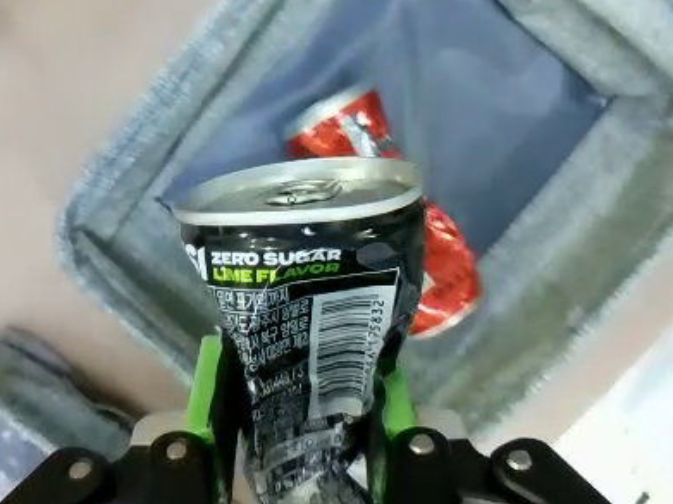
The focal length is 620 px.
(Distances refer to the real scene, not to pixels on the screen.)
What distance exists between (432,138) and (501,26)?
7.4 cm

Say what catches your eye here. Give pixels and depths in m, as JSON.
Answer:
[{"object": "crushed dark blue can", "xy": [308, 324], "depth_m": 0.113}]

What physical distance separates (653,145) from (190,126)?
252mm

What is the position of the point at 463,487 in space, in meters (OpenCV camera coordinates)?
(0.023, 0.042, 0.105)

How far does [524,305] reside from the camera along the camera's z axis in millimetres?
332

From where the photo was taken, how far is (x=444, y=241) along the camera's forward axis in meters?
0.30

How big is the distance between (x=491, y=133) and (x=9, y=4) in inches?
10.94

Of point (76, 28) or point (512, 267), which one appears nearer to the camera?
point (76, 28)

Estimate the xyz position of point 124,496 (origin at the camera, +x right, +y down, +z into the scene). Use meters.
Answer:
(-0.036, 0.043, 0.099)

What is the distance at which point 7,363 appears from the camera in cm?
30.6

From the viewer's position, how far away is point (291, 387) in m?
0.12

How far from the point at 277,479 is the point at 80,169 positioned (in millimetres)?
252

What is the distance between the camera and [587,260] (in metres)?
0.31

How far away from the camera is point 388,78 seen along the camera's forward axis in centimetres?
31.8

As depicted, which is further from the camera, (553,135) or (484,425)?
(553,135)

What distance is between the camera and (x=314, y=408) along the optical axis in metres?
0.12

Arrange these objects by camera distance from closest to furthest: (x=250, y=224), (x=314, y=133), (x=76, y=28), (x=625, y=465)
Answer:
(x=250, y=224) < (x=314, y=133) < (x=76, y=28) < (x=625, y=465)

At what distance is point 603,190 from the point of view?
331 millimetres
